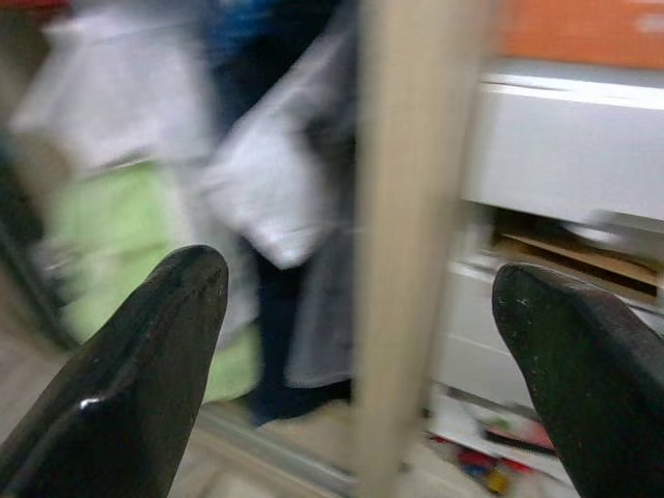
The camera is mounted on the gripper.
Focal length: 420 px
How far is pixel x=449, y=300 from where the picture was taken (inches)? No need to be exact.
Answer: 26 inches
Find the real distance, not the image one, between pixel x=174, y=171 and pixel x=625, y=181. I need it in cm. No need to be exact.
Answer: 50 centimeters
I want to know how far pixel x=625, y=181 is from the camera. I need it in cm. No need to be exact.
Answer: 45 centimeters
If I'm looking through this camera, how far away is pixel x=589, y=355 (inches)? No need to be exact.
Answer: 3 inches
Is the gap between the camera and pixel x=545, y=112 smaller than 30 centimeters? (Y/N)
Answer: N
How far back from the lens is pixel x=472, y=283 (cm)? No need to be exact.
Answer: 62 centimeters
